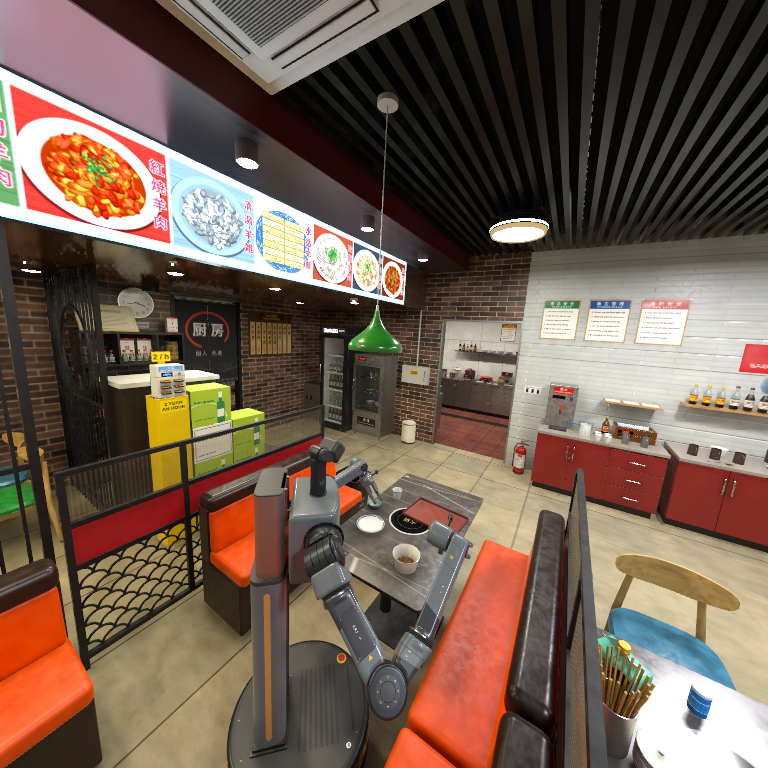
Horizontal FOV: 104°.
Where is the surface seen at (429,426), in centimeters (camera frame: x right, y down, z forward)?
(80.2, 74.9, 525.5)

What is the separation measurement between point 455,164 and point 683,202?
1.961 m

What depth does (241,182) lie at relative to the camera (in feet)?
6.971

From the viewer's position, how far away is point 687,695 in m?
1.019

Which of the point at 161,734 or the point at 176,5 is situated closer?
the point at 176,5

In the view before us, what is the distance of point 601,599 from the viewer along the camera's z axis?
2.271 metres

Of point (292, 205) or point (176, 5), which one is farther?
point (292, 205)

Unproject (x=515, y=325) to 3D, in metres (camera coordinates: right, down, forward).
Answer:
(3.251, -1.446, 7.376)

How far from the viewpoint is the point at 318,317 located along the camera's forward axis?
6.272 meters

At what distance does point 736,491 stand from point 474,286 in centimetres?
366.6

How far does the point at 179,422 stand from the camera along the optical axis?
2.468 m

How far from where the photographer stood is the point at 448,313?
4.835 meters

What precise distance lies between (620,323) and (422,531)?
3.682 meters

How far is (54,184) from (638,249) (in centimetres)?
507.3

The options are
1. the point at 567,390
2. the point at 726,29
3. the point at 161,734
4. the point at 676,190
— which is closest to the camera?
the point at 726,29

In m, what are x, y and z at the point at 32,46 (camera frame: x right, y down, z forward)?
(-1.330, -1.277, 1.129)

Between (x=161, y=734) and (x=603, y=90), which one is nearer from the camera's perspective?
(x=161, y=734)

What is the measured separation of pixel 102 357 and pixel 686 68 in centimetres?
412.4

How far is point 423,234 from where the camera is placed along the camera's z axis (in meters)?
3.191

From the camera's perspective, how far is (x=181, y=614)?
6.467ft

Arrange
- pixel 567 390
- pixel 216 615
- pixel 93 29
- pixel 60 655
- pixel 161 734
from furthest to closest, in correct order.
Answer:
pixel 567 390
pixel 216 615
pixel 161 734
pixel 60 655
pixel 93 29

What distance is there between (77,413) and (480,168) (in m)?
4.229

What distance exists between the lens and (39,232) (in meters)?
1.476
